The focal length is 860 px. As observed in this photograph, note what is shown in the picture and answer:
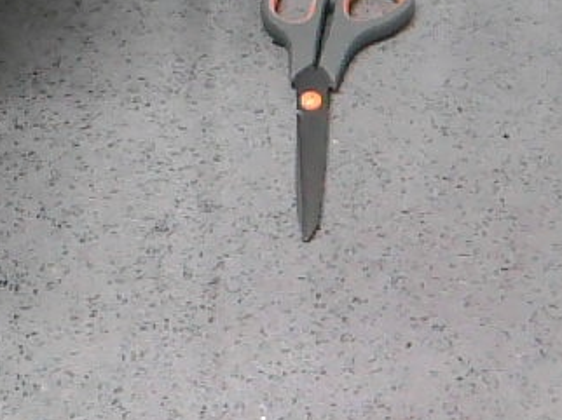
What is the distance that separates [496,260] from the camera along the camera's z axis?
356mm

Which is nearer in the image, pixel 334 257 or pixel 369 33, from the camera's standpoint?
pixel 334 257

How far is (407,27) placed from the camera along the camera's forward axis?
0.457 meters

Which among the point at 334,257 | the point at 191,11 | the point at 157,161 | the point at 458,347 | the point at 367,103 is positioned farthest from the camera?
the point at 191,11

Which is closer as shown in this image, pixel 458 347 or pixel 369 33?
pixel 458 347

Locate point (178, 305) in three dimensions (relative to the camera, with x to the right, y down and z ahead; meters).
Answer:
(-0.039, 0.037, 0.336)

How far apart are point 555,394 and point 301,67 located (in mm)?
198

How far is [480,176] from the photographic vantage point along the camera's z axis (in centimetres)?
38.7

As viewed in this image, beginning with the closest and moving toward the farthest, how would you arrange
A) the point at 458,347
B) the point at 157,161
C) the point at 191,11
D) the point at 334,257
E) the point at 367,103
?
the point at 458,347 → the point at 334,257 → the point at 157,161 → the point at 367,103 → the point at 191,11

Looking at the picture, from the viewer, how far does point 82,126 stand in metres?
0.397

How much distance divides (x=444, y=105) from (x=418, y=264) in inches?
3.96

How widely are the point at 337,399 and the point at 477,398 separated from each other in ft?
0.171

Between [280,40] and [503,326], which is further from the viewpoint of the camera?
[280,40]

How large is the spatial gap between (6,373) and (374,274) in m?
0.144

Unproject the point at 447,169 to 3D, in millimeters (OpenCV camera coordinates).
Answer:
(76, -18, 388)

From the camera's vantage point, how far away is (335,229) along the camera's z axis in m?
0.363

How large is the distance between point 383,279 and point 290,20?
0.170m

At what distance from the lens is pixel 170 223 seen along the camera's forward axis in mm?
362

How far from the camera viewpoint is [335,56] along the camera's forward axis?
425 millimetres

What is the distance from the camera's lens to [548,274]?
1.154ft

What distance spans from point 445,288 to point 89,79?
19.6 cm

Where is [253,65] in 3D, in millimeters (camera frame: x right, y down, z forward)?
(-13, -72, 431)

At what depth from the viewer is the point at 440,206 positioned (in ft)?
1.227
